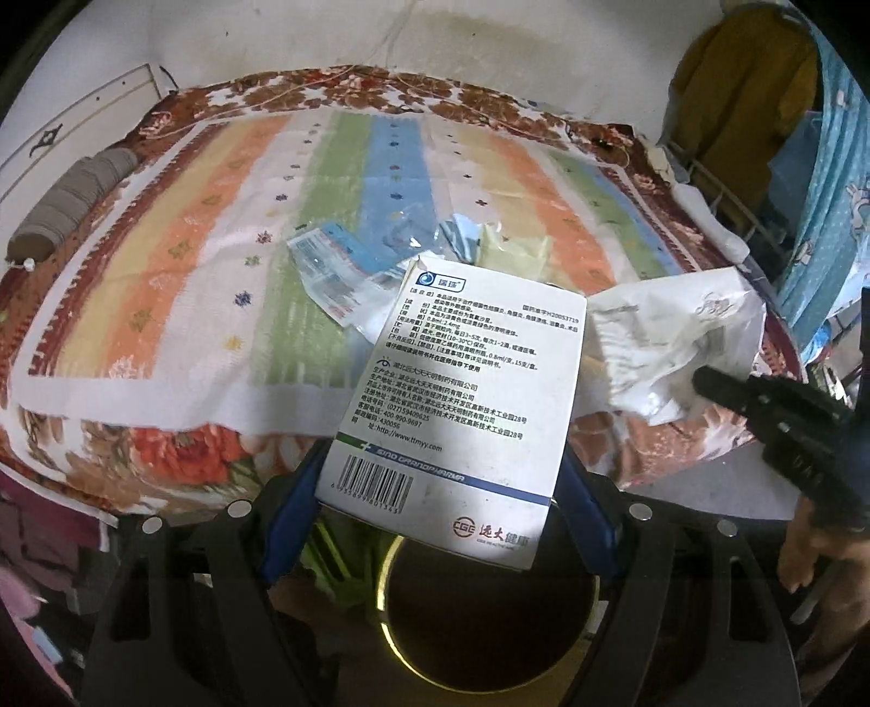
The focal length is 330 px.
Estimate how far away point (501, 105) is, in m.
0.897
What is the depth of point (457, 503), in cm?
9.1
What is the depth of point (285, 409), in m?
0.272
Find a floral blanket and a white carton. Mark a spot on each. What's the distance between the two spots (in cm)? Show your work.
Floral blanket: pixel (173, 369), depth ≈ 25.9 cm
White carton: pixel (448, 445), depth ≈ 9.8 cm
Offset across the image ≈ 27.2 cm
Depth offset = 25.9 - 9.8 = 16.1 cm
Total distance = sqrt(offset across the image^2 + depth offset^2) = sqrt(27.2^2 + 16.1^2) = 31.6 cm
